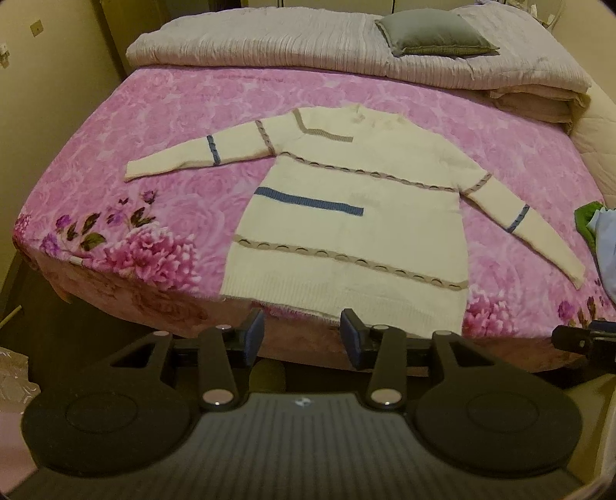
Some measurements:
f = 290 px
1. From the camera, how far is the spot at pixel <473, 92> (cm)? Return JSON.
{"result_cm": 81.6}
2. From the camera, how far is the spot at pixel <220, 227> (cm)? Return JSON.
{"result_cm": 54.0}
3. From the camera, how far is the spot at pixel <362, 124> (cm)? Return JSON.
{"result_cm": 69.9}
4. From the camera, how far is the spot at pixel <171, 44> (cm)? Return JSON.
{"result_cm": 85.0}
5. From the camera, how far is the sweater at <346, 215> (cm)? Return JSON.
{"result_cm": 53.9}
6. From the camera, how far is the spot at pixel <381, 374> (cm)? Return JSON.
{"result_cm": 7.0}
